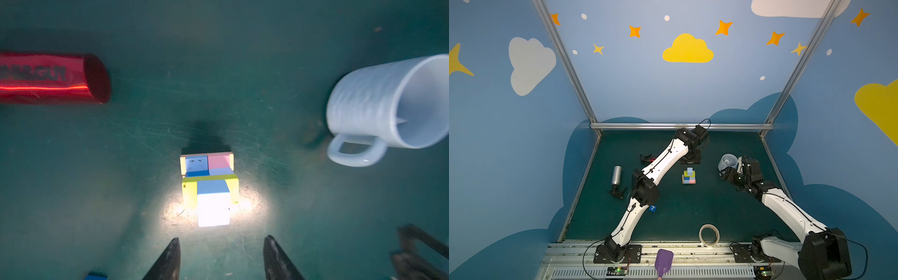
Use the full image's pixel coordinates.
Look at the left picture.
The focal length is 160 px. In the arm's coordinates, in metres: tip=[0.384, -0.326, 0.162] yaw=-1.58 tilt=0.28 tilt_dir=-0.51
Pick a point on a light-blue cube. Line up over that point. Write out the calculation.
Light-blue cube: at (213, 191)
Spot straight below the gripper: (211, 201)
Error right in the picture ≈ 0.002 m
Error up in the picture ≈ 0.008 m
Picture right, in the arm's axes = (cos(yaw), sin(yaw)) = (cos(-1.58), sin(-1.58)) = (-0.009, -1.000)
Picture up, in the arm's axes = (-sin(yaw), cos(yaw)) = (1.000, -0.009)
Move = error right * picture right + error up * picture up = 0.002 * (-0.009, -1.000) + 0.008 * (1.000, -0.009) = (0.008, -0.002) m
Target = tip + move = (0.384, -0.326) + (0.008, -0.002) = (0.392, -0.328) m
Length of the move = sqrt(0.008^2 + (-0.002)^2) = 0.008 m
Lined up before the move (within 0.02 m)? 0.008 < 0.02, so yes
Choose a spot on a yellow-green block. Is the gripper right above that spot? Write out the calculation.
Yellow-green block: at (189, 191)
Spot straight below the gripper: (211, 201)
Error right in the picture ≈ -0.021 m
Error up in the picture ≈ -0.001 m
Picture right, in the arm's axes = (cos(yaw), sin(yaw)) = (cos(-1.58), sin(-1.58)) = (-0.009, -1.000)
Picture up, in the arm's axes = (-sin(yaw), cos(yaw)) = (1.000, -0.009)
Move = error right * picture right + error up * picture up = -0.021 * (-0.009, -1.000) + (-0.001) * (1.000, -0.009) = (-0.001, 0.021) m
Target = tip + move = (0.384, -0.326) + (-0.001, 0.021) = (0.383, -0.305) m
Length of the move = sqrt((-0.001)^2 + 0.021^2) = 0.021 m
Lined up (within 0.02 m)? 0.021 >= 0.02, so no
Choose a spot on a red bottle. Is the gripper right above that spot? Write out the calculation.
Red bottle: at (53, 77)
Spot straight below the gripper: (211, 201)
Error right in the picture ≈ -0.145 m
Error up in the picture ≈ 0.105 m
Picture right, in the arm's axes = (cos(yaw), sin(yaw)) = (cos(-1.58), sin(-1.58)) = (-0.009, -1.000)
Picture up, in the arm's axes = (-sin(yaw), cos(yaw)) = (1.000, -0.009)
Move = error right * picture right + error up * picture up = -0.145 * (-0.009, -1.000) + 0.105 * (1.000, -0.009) = (0.106, 0.144) m
Target = tip + move = (0.384, -0.326) + (0.106, 0.144) = (0.490, -0.182) m
Length of the move = sqrt(0.106^2 + 0.144^2) = 0.179 m
Lined up (within 0.02 m)? 0.179 >= 0.02, so no
